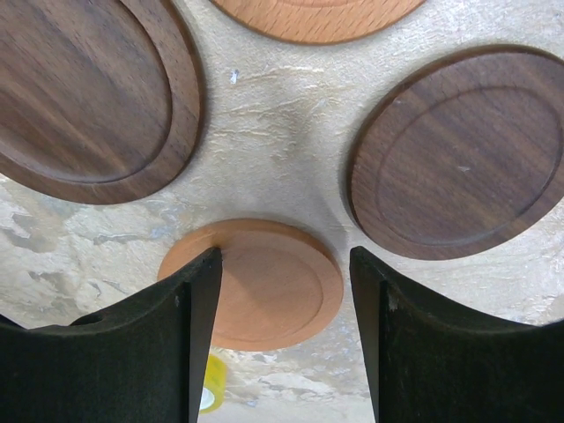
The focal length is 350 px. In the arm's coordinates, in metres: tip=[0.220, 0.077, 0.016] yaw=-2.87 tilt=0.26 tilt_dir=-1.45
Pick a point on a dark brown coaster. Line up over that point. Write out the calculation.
Dark brown coaster: at (455, 169)
Going straight down, the gripper lands at: (285, 252)
Error right in the image ≈ 0.065 m
Error up in the image ≈ 0.037 m
Image right, in the arm's axes = (cos(yaw), sin(yaw)) = (cos(-2.87), sin(-2.87)) = (-0.963, -0.268)
Image up, in the arm's axes = (-sin(yaw), cos(yaw)) = (0.268, -0.963)
Move = error right · image right + error up · image up = 0.065 · (-0.963, -0.268) + 0.037 · (0.268, -0.963) = (-0.053, -0.053) m
Target = tip + move = (0.220, 0.077) + (-0.053, -0.053) = (0.167, 0.024) m
Length of the move = √((-0.053)² + (-0.053)²) = 0.075 m
Lined up already (within 0.02 m)? 0.075 ≥ 0.02, so no
